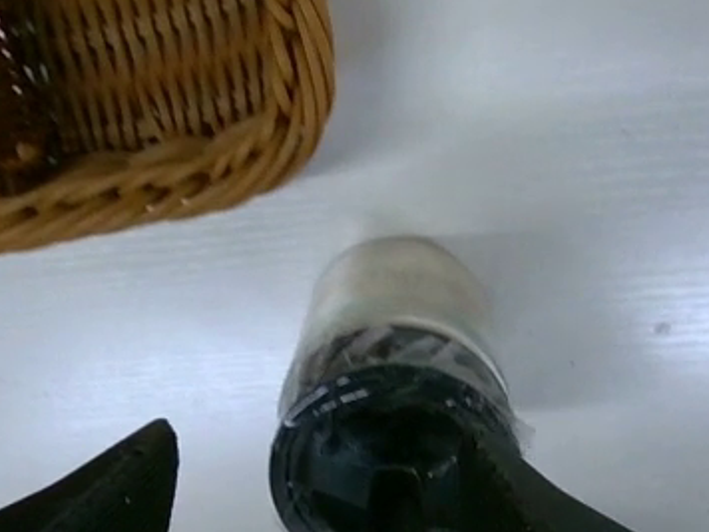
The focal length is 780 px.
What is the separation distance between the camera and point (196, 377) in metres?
0.297

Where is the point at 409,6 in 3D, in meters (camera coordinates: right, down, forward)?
(0.017, -0.082, 0.256)

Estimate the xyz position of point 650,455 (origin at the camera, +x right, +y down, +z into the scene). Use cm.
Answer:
(11.4, 7.3, 29.5)

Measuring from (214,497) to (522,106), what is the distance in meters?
0.191

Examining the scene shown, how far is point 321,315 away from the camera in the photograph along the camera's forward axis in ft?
0.761

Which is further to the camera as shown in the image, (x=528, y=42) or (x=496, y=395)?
(x=528, y=42)

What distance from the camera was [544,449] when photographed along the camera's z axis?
0.297 meters

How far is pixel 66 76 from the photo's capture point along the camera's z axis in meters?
0.259

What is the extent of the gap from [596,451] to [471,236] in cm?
9.9

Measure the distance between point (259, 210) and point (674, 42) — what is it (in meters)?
0.145

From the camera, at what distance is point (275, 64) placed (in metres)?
0.203

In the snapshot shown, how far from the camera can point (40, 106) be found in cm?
25.8

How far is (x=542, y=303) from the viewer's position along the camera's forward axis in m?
0.281

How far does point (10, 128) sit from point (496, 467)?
0.627 feet

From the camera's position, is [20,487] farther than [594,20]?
Yes

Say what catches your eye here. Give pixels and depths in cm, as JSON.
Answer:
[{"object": "bottle", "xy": [393, 389], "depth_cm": 17.6}]

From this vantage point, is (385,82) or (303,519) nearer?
(303,519)

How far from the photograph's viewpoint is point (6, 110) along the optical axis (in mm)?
239
